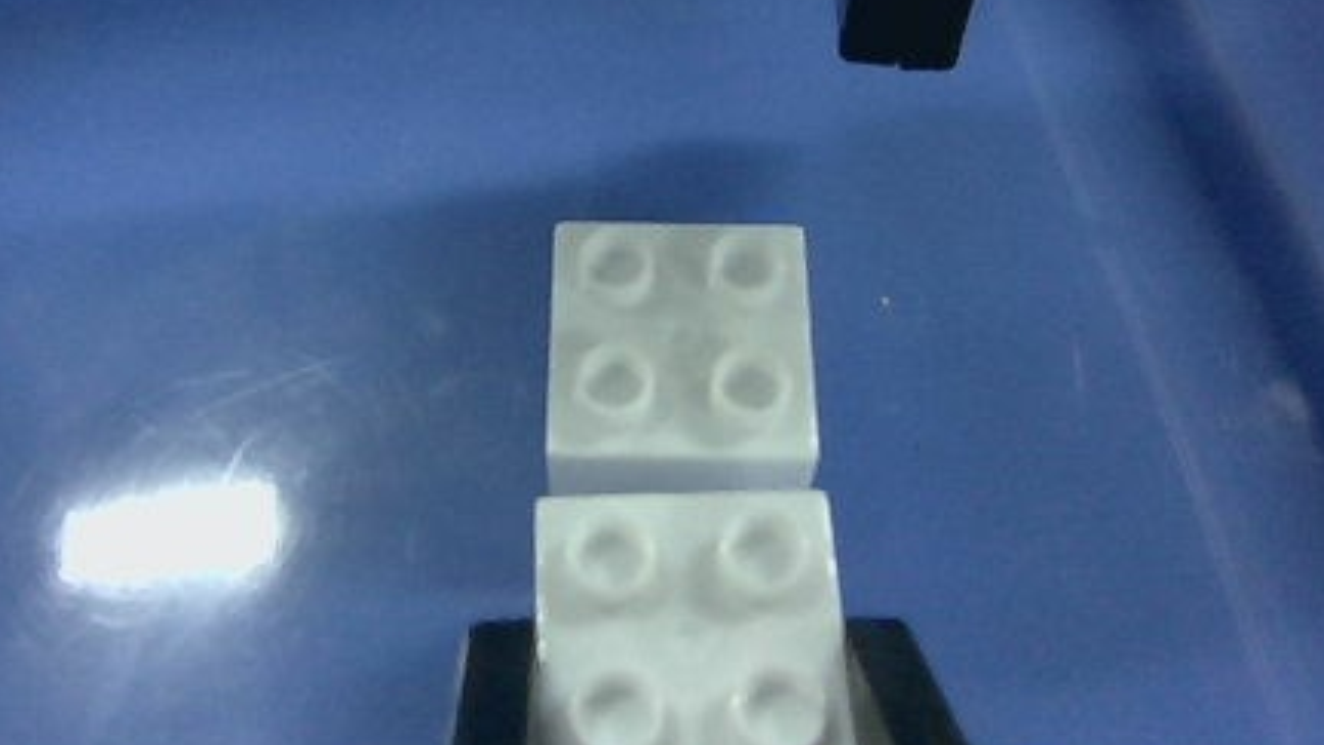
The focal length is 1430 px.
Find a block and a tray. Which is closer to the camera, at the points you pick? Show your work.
Block: pixel (688, 715), depth ~ 13.9 cm
Tray: pixel (117, 75), depth ~ 22.5 cm
Depths: 13.9 < 22.5
Closer: block
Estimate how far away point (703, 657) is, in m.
0.14
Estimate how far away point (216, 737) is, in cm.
17.2
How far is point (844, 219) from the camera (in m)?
0.21
